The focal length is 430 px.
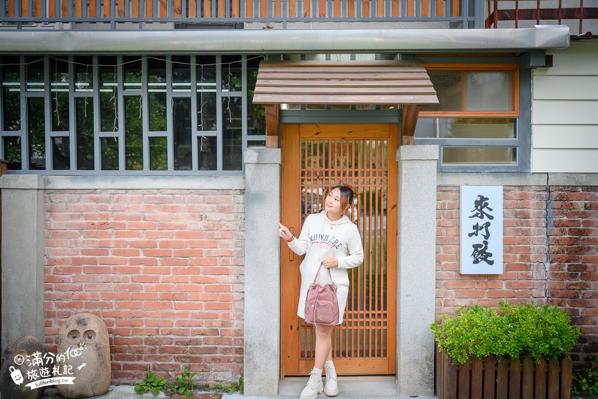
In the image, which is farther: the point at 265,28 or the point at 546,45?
the point at 265,28

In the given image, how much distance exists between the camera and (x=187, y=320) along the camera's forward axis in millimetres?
4793

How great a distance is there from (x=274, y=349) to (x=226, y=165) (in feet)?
6.90

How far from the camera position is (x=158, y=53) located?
4.55 metres

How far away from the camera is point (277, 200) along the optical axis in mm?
4621

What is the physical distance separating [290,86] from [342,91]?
52 cm

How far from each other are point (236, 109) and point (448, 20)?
248cm

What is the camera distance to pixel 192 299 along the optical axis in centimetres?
478

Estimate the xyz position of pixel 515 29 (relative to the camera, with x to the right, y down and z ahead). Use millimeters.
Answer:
(2226, -1750, 4391)

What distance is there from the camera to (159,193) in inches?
187

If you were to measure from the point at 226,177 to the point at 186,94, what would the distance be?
42.3 inches

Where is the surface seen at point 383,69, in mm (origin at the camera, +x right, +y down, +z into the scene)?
(893, -1376, 4512)

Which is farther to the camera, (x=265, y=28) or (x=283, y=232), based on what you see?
(x=265, y=28)

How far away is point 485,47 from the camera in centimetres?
441

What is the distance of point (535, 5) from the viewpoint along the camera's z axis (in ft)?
17.4

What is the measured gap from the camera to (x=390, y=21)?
475 centimetres

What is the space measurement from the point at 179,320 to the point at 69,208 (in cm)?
177

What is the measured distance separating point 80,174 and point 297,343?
3.14 meters

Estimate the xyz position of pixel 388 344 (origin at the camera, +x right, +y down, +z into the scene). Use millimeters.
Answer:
(1039, 1678, 4938)

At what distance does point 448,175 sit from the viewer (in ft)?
15.6
